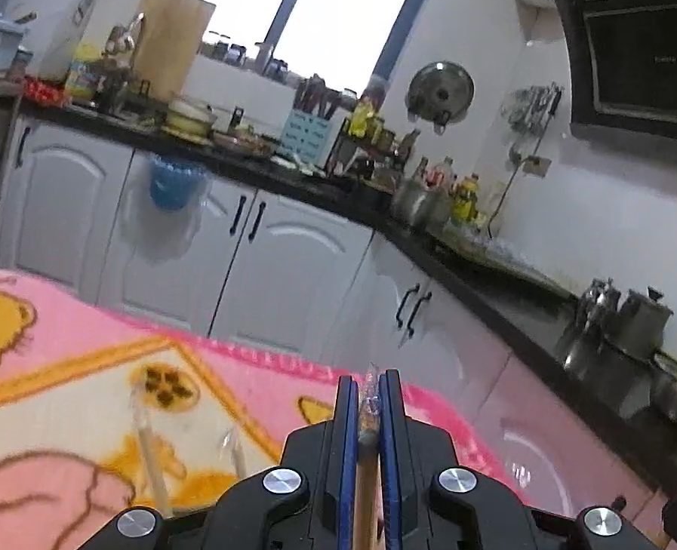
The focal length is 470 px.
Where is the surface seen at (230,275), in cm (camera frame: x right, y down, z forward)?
(-35.1, -0.1, 148.9)

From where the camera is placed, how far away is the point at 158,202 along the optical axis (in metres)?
1.292

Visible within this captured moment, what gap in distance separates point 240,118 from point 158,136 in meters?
0.561

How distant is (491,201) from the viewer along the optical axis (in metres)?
1.869

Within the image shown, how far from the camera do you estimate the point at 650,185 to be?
1161mm

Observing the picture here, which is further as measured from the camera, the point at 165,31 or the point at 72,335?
the point at 165,31

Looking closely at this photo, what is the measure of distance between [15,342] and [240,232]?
1010 millimetres

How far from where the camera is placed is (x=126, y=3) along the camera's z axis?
1.558m

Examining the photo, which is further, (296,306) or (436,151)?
(436,151)

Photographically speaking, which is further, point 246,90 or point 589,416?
point 246,90

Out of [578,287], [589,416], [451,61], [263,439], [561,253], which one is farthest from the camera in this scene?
[451,61]

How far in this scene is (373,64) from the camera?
78.10 inches

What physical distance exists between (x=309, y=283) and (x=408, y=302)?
1.482 ft

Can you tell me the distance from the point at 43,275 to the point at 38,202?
0.826 ft

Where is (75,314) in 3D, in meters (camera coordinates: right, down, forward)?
(-0.370, 0.053, 0.577)

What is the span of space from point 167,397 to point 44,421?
160mm

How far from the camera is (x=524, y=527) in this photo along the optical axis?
6.2 centimetres

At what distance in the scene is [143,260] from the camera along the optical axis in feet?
4.626

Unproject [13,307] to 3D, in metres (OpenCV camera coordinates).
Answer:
(-0.430, 0.041, 0.505)

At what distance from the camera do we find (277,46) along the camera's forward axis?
1.864 meters

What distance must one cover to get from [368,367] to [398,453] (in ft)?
4.117

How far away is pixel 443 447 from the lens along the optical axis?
0.090 meters

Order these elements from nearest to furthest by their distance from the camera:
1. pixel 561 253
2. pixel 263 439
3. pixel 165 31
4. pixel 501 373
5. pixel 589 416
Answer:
pixel 263 439, pixel 589 416, pixel 501 373, pixel 561 253, pixel 165 31
